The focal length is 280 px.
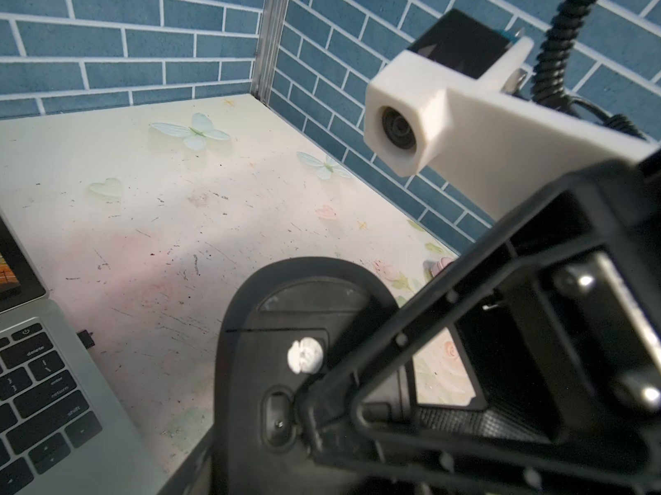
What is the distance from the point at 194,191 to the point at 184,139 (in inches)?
4.55

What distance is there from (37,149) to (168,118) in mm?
180

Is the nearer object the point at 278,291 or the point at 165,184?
the point at 278,291

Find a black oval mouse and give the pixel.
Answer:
(274, 343)

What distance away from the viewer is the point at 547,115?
82mm

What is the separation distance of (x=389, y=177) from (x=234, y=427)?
588 millimetres

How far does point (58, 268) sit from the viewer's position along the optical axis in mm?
241

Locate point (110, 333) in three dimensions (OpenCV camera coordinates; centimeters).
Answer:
(-19.0, 6.9, 22.5)

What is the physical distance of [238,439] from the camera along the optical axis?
6.1 cm

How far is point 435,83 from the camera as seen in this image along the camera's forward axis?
9.5 centimetres

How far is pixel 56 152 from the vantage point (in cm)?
32.0

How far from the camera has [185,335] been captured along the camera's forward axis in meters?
0.249

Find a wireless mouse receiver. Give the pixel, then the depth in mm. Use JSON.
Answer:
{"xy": [86, 338], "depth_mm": 214}

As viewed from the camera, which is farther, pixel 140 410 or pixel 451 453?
pixel 140 410

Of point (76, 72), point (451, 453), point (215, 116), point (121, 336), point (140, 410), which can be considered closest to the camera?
point (451, 453)

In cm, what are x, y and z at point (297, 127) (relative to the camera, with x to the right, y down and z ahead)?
(-8.1, -26.3, 67.1)

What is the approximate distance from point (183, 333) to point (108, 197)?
18.4 cm

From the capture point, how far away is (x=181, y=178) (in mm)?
375

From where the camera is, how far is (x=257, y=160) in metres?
0.471
